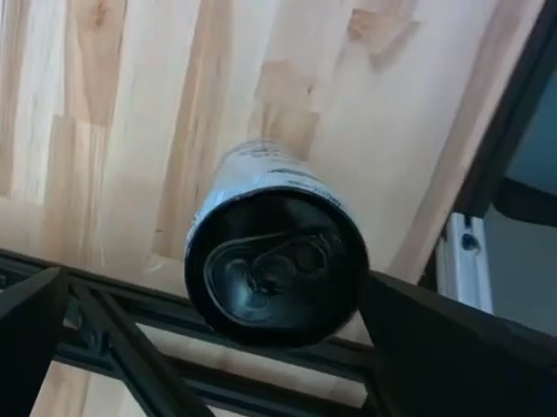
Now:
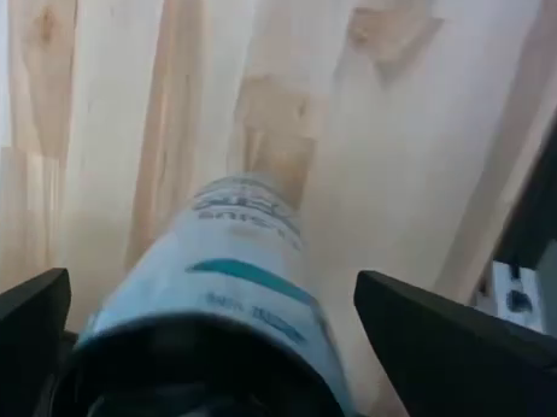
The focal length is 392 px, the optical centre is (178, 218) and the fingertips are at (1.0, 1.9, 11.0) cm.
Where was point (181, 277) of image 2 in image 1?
[267, 174]
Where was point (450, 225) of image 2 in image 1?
[421, 184]
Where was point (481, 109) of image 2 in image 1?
[447, 93]
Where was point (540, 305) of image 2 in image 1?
[485, 245]
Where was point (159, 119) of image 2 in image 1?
[193, 92]
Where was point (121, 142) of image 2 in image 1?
[159, 112]
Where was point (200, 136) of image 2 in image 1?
[227, 109]
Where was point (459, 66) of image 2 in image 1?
[432, 59]
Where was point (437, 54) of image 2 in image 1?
[415, 49]
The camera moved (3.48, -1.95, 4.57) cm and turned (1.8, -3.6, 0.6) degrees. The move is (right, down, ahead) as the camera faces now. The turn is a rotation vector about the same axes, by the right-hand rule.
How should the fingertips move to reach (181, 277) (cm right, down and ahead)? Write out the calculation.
In image 1: (267, 174)
Lens distortion: small
Corrected for the turn = (267, 174) rotated by (-1.8, 3.6, -0.6) degrees = (293, 185)
Parallax in x = 293 - 181 = 112 px
Pixels from centre = 293 - 178 = 115 px
Depth = (focal length * move right - pixels from centre * move ahead) / parallax = (392 * 3.48 - 115 * 4.57) / 112 = (1364.16 - 525.55) / 112 = 838.61 / 112 = 7.5 cm
Right of the camera = (x - centre x) * depth / focal length = (181 - 178) * 7.5 / 392 = 0.1 cm
Down from the camera = (y - centre y) * depth / focal length = (277 - 218) * 7.5 / 392 = 1.1 cm
From the fingertips = (right, down, depth) - fingertips = (0.1, 1.1, 7.5) - (1.0, 1.9, 11.0) = (-0.9, -0.8, -3.5) cm
Between the fingers? no
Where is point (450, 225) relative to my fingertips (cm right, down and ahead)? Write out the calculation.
In image 1: (421, 184)
Lens distortion: small
Corrected for the turn = (421, 184) rotated by (-1.8, 3.6, -0.6) degrees = (456, 192)
Parallax in y = 192 - 225 = -33 px
Pixels from centre = 192 - 218 = -26 px
Depth = (focal length * move down - pixels from centre * move ahead) / parallax = (392 * (-1.95) - (-26) * 4.57) / (-33) = (-764.4 - (-118.82)) / (-33) = -645.58 / (-33) = 19.6 cm
Right of the camera: about 13.8 cm
Down from the camera: about 0.4 cm
From the fingertips = (right, down, depth) - fingertips = (13.8, 0.4, 19.6) - (1.0, 1.9, 11.0) = (12.8, -1.5, 8.6) cm
Between the fingers? no
